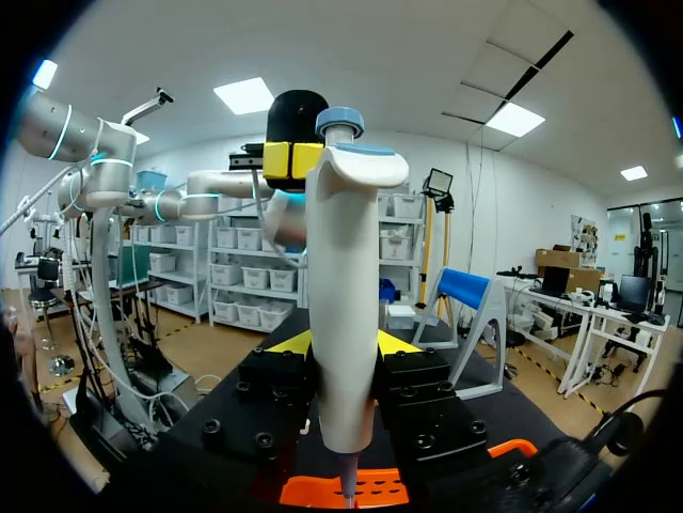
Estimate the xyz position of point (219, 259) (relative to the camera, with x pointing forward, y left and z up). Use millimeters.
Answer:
(2743, 1741, -120)

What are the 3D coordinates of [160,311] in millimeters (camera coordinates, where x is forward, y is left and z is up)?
(2326, 2666, -877)

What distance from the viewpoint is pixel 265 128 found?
267.5 cm

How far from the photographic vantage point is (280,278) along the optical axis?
2302 millimetres

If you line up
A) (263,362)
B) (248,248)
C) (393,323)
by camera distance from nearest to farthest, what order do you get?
(263,362) < (393,323) < (248,248)

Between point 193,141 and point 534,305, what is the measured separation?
18.955 feet

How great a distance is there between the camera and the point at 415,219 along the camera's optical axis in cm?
215.3

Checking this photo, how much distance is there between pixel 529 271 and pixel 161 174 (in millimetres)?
6001

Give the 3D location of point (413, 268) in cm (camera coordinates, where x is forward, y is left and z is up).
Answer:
(259.8, -80.0, -21.8)

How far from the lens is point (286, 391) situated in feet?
0.199

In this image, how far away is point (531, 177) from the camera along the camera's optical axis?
8.398ft

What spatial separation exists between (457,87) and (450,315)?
2.411 m

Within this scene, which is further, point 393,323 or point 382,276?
point 382,276

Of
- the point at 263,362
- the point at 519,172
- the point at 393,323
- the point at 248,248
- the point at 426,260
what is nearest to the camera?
the point at 263,362

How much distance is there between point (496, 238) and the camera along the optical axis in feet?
8.566

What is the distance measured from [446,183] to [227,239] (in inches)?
94.88

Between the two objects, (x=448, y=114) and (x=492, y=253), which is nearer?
(x=448, y=114)

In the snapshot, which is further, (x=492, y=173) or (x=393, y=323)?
(x=492, y=173)

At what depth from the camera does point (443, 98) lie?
1.782 metres

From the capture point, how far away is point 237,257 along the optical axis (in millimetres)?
2727

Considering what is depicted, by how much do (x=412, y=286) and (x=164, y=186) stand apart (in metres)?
4.229

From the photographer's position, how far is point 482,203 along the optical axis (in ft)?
8.609

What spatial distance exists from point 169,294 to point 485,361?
136.05 inches
